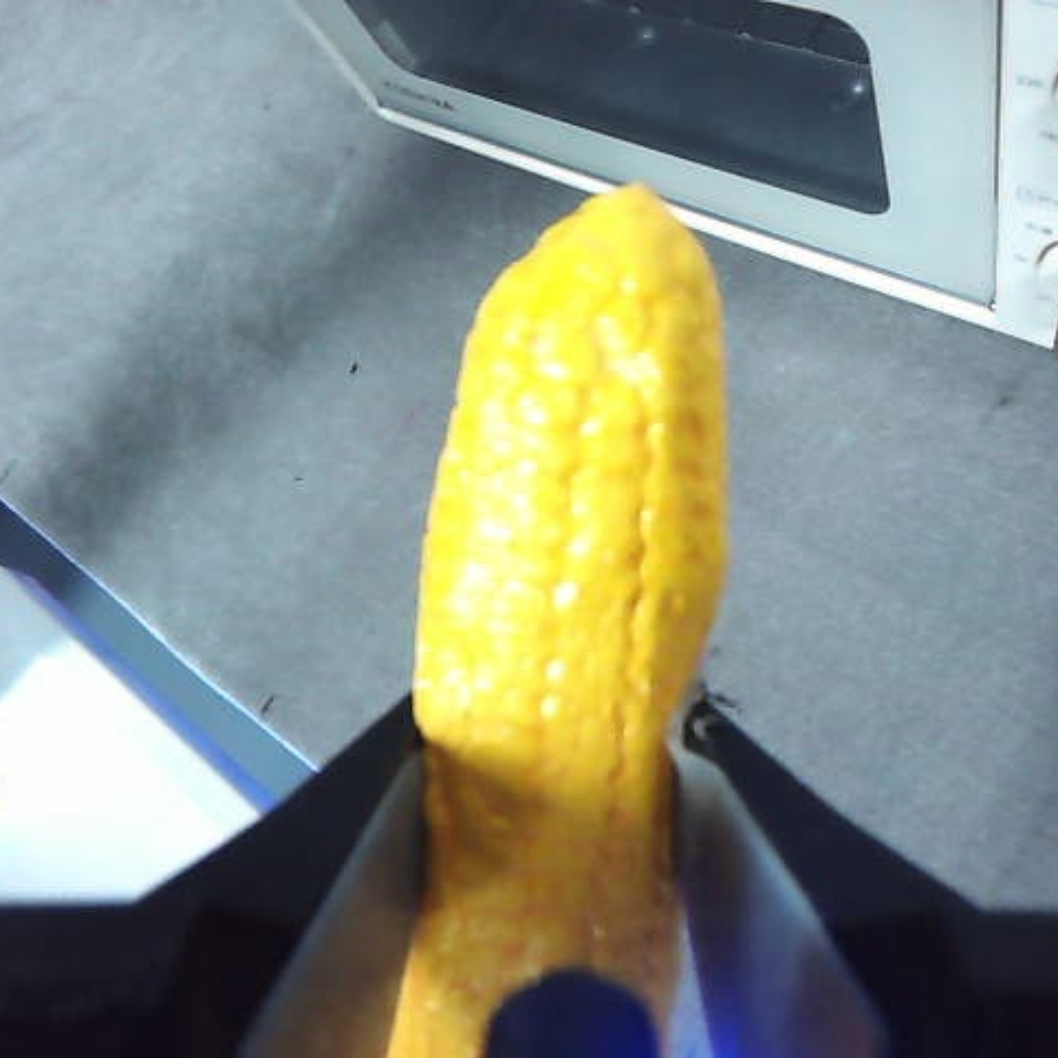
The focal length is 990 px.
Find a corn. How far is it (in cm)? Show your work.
Location: (571, 508)
Opposite edges: (419, 615), (705, 635)
Apparent size = sqrt((705 - 419)^2 + (635 - 615)^2) = 287 px
Physical size ≈ 3.3 cm
Depth = focal length * physical size / apparent size = 990 * 3.3 / 287 = 11.4 cm
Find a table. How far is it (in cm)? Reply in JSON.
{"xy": [164, 287], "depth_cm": 53.9}
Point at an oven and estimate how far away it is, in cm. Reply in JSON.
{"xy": [717, 109], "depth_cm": 31.6}
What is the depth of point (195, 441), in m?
0.496
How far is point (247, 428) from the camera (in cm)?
48.7
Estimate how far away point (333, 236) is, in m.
0.505
